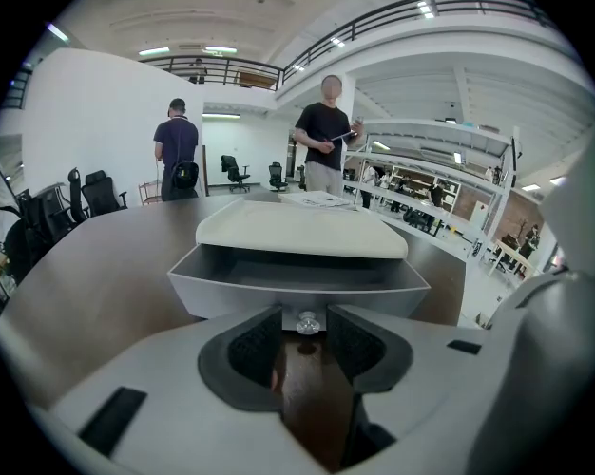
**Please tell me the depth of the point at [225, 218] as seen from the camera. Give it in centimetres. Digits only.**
18

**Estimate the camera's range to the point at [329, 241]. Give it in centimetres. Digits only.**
16

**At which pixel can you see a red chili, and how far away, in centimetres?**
red chili not found

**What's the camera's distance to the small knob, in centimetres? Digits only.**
10

